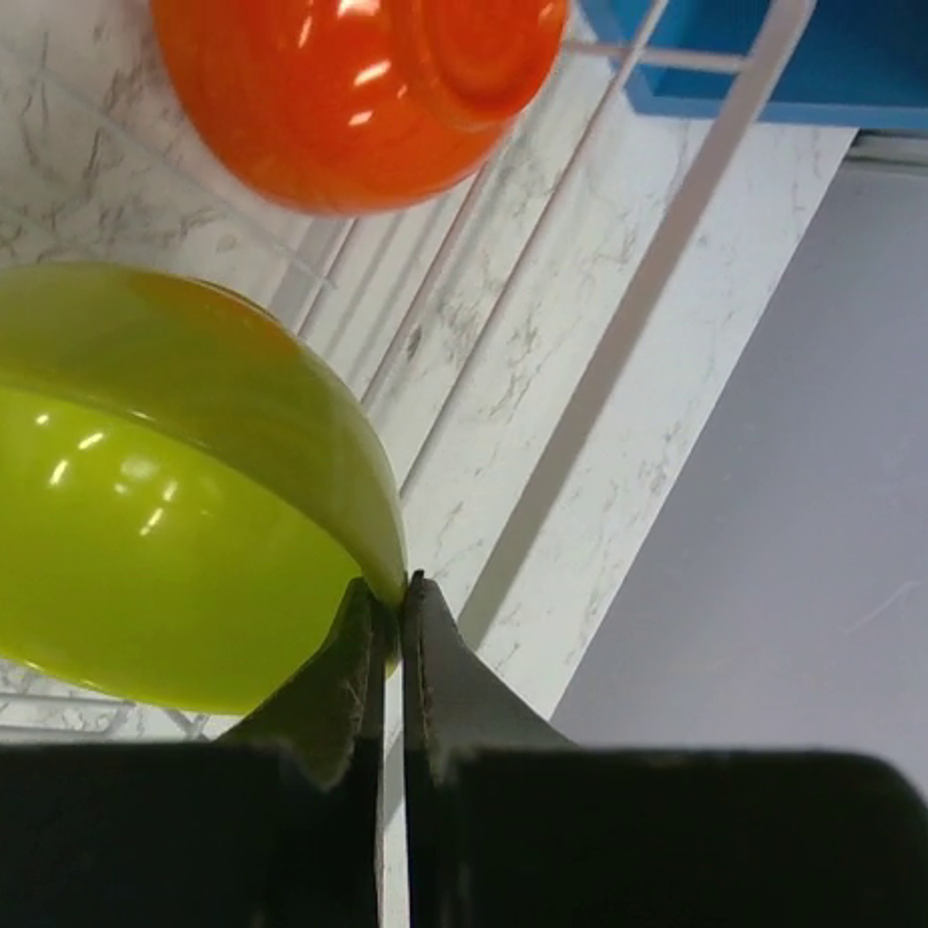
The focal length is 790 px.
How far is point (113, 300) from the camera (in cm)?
11.7
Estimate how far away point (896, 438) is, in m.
0.511
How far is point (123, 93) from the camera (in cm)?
20.6
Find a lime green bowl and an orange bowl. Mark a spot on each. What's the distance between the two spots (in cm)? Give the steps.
Lime green bowl: at (95, 467), depth ≈ 18.2 cm
Orange bowl: at (340, 105), depth ≈ 17.2 cm
Offset in the image plane ≈ 9.8 cm
Depth offset = 18.2 − 17.2 = 1.0 cm
Straight-line distance = √(offset in the image plane² + depth offset²) = √(9.8² + 1.0²) = 9.9 cm
